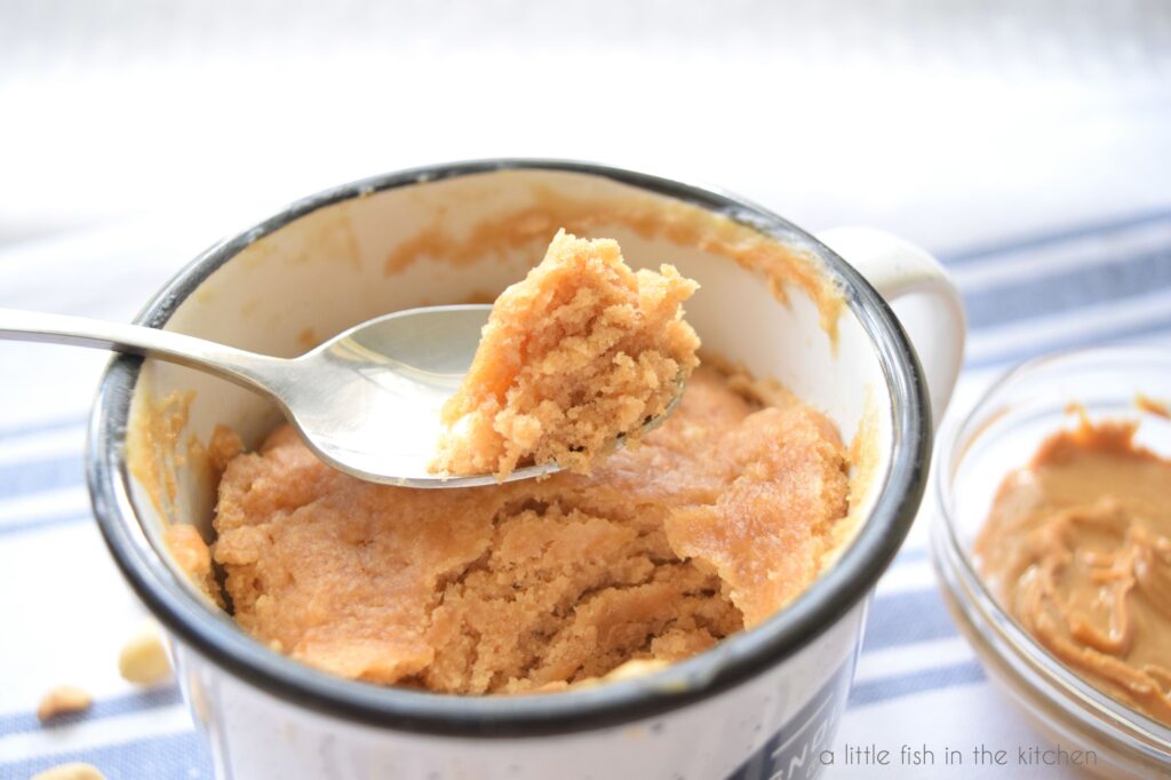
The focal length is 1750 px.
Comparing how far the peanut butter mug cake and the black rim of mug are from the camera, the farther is the peanut butter mug cake.
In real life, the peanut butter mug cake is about 75 millimeters long.
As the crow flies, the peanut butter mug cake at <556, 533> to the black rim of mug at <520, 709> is 50 millimeters.
